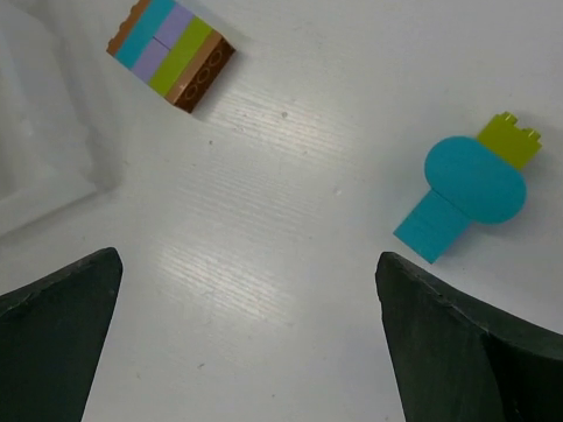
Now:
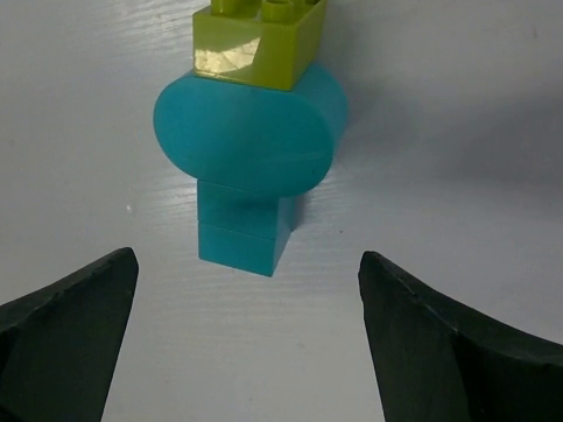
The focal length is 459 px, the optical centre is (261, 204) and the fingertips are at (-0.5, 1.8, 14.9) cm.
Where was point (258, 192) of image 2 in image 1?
[462, 212]
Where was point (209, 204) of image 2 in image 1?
[426, 205]
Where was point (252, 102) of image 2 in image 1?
[494, 163]
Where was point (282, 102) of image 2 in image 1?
[508, 168]
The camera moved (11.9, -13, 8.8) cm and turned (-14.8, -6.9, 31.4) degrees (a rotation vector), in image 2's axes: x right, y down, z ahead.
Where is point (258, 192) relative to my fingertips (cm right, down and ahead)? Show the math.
Match in image 1: (462, 212)
Lens distortion: small
Corrected for the turn = (462, 212) rotated by (14.8, 6.9, -31.4) degrees = (481, -44)
Shift in y = -44 − 192 = -236 px
Pixels from centre = -44 − 204 = -248 px
Depth = (focal length × move down − pixels from centre × move ahead) ÷ shift = (459 × (-13) − (-248) × 8.8) ÷ (-236) = (-5967 − (-2182.4)) ÷ (-236) = -3784.6 ÷ (-236) = 16.0 cm
Right of the camera = (x − centre x) × depth ÷ focal length = (258 − 261) × 16.0 ÷ 459 = -0.1 cm
Down from the camera = (y − centre y) × depth ÷ focal length = (192 − 204) × 16.0 ÷ 459 = -0.4 cm
From the fingertips = (right, down, depth) − fingertips = (-0.1, -0.4, 16.0) − (-0.5, 1.8, 14.9) = (0.4, -2.2, 1.1) cm
Is that point where the fingertips would close? no
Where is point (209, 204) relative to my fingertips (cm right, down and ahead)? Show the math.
Match in image 1: (426, 205)
Lens distortion: small
Corrected for the turn = (426, 205) rotated by (14.8, 6.9, -31.4) degrees = (440, -27)
Shift in x = 440 − 209 = 231 px
Pixels from centre = 440 − 261 = 179 px
Depth = (focal length × move right − pixels from centre × move ahead) ÷ shift = (459 × 11.9 − 179 × 8.8) ÷ 231 = (5462.1 − 1575.2) ÷ 231 = 3886.9 ÷ 231 = 16.8 cm
Right of the camera = (x − centre x) × depth ÷ focal length = (209 − 261) × 16.8 ÷ 459 = -1.9 cm
Down from the camera = (y − centre y) × depth ÷ focal length = (204 − 204) × 16.8 ÷ 459 = 0.0 cm
From the fingertips = (right, down, depth) − fingertips = (-1.9, 0.0, 16.8) − (-0.5, 1.8, 14.9) = (-1.4, -1.8, 1.9) cm
Is that point where the fingertips would close? no
